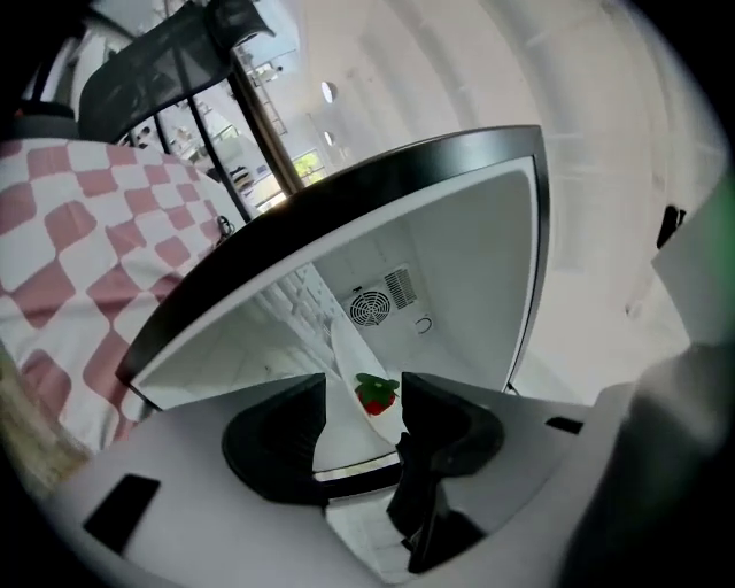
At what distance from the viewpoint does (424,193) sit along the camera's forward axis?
0.226 feet

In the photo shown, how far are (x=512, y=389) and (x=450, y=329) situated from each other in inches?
6.79

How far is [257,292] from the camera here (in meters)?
0.07

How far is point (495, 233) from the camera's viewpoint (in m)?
0.13

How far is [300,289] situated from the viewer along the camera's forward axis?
17.0 centimetres

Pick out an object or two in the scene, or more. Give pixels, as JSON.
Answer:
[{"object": "plate", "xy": [383, 424]}]

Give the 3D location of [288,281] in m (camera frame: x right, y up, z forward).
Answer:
(-0.073, 0.009, 0.153)

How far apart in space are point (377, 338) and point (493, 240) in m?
0.30

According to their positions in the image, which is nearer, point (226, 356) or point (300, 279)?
point (300, 279)

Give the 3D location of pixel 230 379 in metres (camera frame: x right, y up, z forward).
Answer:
(-0.221, -0.142, 0.219)

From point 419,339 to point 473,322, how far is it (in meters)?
0.19

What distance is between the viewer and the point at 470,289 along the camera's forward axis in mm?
211

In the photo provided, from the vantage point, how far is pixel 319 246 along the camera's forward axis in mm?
71

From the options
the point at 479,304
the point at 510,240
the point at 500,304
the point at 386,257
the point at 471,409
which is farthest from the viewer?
the point at 386,257

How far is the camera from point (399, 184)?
0.07 metres

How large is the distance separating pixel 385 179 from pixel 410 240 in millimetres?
243

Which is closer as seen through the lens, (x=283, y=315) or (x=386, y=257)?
(x=283, y=315)

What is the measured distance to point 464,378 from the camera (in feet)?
0.98
